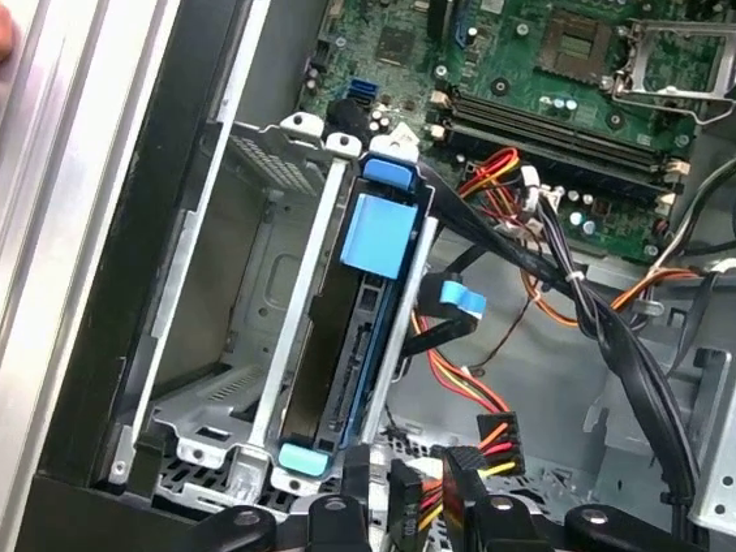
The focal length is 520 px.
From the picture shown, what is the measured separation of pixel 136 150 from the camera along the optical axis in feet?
0.56

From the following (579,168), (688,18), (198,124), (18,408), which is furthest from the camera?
(18,408)

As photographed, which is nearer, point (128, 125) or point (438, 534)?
point (438, 534)

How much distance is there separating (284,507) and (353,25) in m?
0.28

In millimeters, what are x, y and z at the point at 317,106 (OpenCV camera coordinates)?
(-32, -108, 327)

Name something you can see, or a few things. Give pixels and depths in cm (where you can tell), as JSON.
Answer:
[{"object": "blue carrier", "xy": [379, 234], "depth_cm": 18.3}, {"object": "red-yellow wire plug", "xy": [503, 432]}, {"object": "disk", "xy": [361, 331], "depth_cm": 18.8}]

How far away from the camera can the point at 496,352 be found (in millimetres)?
335

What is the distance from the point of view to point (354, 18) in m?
0.33

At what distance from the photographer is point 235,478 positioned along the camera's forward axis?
0.18m

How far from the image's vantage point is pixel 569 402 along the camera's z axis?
33.5 centimetres

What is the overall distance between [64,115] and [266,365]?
8.70 inches

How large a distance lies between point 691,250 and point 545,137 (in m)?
0.12

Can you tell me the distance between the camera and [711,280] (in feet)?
0.81

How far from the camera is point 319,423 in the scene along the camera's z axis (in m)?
0.19

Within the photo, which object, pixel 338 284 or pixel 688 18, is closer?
pixel 338 284

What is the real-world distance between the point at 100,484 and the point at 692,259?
0.34 m

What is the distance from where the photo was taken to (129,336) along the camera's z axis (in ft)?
0.56

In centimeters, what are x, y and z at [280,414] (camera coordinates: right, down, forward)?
(-3.2, 5.0, 18.9)
